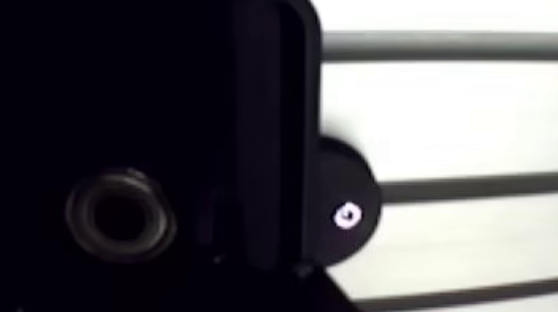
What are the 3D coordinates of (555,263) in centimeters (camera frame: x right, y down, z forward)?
(11.0, 4.2, 22.0)

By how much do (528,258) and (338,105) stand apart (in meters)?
0.102

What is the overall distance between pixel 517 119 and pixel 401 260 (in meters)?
0.064

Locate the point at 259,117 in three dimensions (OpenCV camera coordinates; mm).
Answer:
(-6, -11, 173)

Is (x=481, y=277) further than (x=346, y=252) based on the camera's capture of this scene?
Yes

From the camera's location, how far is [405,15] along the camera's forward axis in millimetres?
169

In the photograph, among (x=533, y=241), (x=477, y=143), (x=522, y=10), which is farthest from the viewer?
(x=533, y=241)

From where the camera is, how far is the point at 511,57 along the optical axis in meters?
0.180

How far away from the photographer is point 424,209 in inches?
7.94

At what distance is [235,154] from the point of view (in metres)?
0.178

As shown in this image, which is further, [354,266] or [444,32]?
[354,266]

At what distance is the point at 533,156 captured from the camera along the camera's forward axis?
195 millimetres

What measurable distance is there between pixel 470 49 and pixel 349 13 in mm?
42

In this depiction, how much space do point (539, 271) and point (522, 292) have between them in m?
0.013

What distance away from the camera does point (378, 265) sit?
0.211 meters

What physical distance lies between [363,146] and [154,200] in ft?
0.216

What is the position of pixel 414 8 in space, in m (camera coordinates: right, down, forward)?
(0.039, -0.042, 0.168)

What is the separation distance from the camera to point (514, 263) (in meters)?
0.218

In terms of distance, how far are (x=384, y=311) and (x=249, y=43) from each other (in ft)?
0.392

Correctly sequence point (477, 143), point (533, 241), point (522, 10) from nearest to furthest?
point (522, 10)
point (477, 143)
point (533, 241)

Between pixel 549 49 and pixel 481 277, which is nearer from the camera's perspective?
pixel 549 49

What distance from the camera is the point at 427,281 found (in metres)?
0.217

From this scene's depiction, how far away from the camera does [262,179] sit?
7.20 inches
